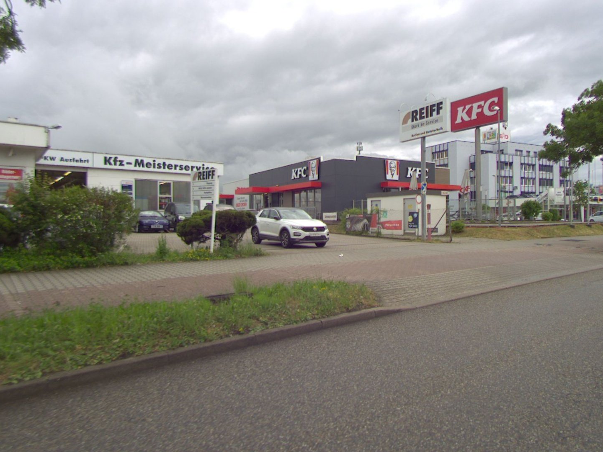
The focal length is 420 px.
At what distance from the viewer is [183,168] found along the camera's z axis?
1121 inches

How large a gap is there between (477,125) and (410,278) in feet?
120

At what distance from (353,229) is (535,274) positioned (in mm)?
15483

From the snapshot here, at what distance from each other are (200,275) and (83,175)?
25.1m

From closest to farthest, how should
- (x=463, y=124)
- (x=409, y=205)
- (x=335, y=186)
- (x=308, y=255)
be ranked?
(x=308, y=255) → (x=409, y=205) → (x=335, y=186) → (x=463, y=124)

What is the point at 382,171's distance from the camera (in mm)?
37942

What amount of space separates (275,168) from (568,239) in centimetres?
2949

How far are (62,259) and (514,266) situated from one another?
11217 millimetres

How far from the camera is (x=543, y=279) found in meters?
9.42

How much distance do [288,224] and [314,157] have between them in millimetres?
23534

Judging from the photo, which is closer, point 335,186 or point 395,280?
point 395,280

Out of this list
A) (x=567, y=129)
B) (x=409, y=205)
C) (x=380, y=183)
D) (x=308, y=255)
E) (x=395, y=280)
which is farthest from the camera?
(x=380, y=183)

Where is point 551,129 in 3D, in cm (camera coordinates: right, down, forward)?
(1245, -463, 2036)

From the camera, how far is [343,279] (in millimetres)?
8453

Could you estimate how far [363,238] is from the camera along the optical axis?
21.1m

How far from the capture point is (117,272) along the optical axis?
8996 millimetres

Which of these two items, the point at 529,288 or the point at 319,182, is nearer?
the point at 529,288

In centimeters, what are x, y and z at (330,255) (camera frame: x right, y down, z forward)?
(90, 87, 1281)

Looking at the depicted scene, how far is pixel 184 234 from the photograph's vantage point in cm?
1241

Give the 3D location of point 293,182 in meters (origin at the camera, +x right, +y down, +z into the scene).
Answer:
(-0.78, -4.27, 41.91)

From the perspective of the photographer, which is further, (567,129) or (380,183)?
(380,183)

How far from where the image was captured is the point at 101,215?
10099mm

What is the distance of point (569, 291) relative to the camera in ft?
26.4
